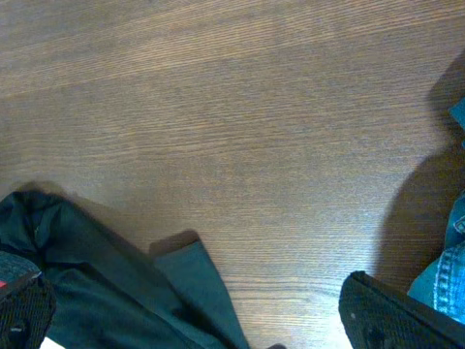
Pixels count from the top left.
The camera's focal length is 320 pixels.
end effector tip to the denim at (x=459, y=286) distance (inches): 10.7
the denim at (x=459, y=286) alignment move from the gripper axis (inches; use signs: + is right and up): (8.4, -4.6)
